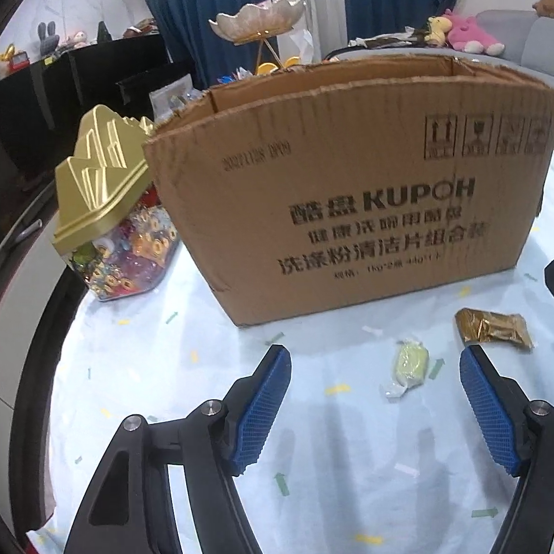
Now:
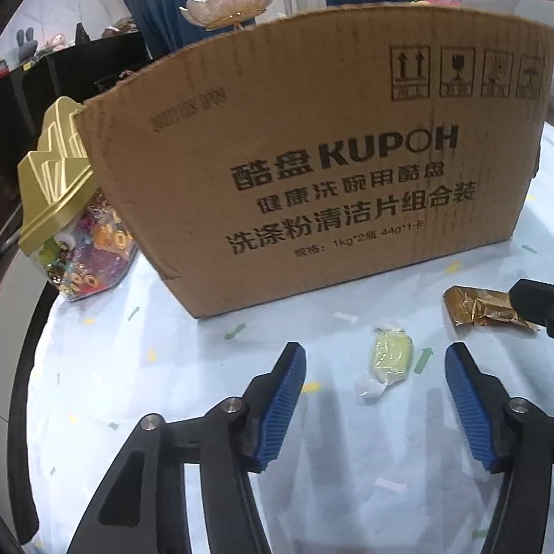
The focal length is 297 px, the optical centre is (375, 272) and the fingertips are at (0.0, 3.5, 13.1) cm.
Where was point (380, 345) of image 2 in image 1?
[402, 355]
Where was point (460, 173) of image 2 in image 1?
[474, 216]
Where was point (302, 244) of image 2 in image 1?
[341, 268]
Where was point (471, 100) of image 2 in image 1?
[487, 158]
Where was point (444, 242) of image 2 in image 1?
[458, 270]
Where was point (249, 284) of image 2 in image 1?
[291, 299]
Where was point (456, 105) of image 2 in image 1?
[475, 162]
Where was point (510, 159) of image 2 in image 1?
[517, 204]
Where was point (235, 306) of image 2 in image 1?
[275, 317]
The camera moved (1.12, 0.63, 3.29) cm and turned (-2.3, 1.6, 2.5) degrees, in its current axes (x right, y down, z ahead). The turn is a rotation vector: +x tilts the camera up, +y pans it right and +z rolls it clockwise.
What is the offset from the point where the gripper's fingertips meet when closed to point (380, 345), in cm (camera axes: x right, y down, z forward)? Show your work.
In image 1: (402, 355)
Lens distortion: small
With the camera's turn undone = (402, 355) rotated by (2.3, -1.6, -2.5) degrees = (397, 341)
Disparity in x = 397 − 380 = 17 px
Pixels from centre = 397 − 375 = 22 px
Depth = (focal length × move right − pixels from centre × move ahead) / disparity = (297 × 1.12 − 22 × 3.29) / 17 = (332.64 − 72.38) / 17 = 260.26 / 17 = 15.3 cm
Right of the camera = (x − centre x) × depth / focal length = (380 − 375) × 15.3 / 297 = 0.3 cm
Down from the camera = (y − centre y) × depth / focal length = (345 − 272) × 15.3 / 297 = 3.8 cm
Offset = (right, down, depth) − fingertips = (0.3, 3.8, 15.3) − (0.0, 3.5, 13.1) = (0.3, 0.3, 2.2) cm
If I closed now, would that point be between the fingertips? no
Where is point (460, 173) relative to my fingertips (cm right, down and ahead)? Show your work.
In image 1: (474, 216)
Lens distortion: too large to triangulate
Depth by eye ≈ 14.4 cm
Right of the camera ≈ 4.4 cm
Down from the camera ≈ -5.1 cm
Offset = (right, down, depth) − fingertips = (4.4, -5.1, 14.4) − (0.0, 3.5, 13.1) = (4.4, -8.6, 1.3) cm
If I closed now, would that point be between the fingertips? no
